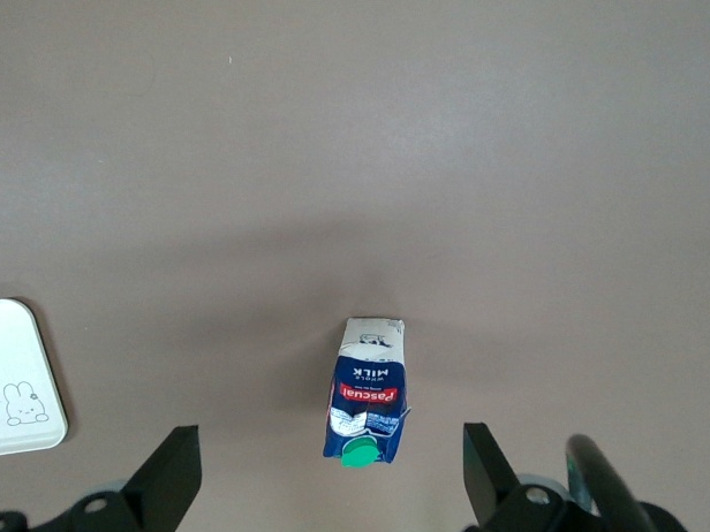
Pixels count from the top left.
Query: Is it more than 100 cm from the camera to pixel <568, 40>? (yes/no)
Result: No.
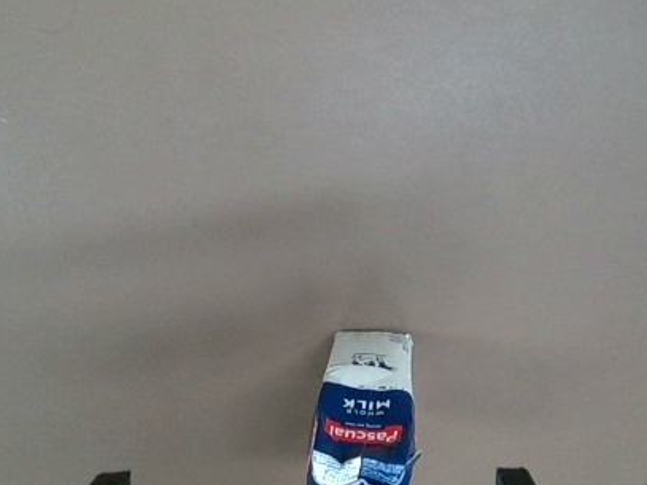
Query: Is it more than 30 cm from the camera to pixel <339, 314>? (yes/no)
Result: Yes.
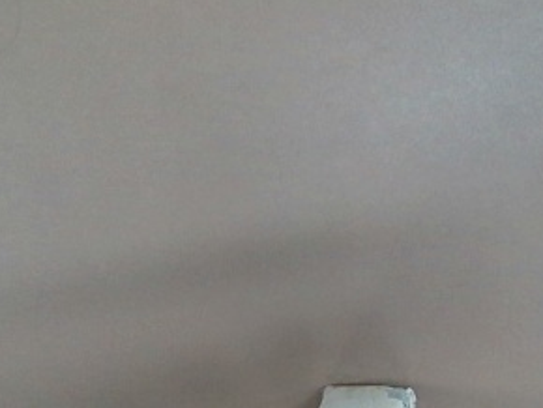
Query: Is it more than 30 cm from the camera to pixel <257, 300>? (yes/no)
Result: Yes.
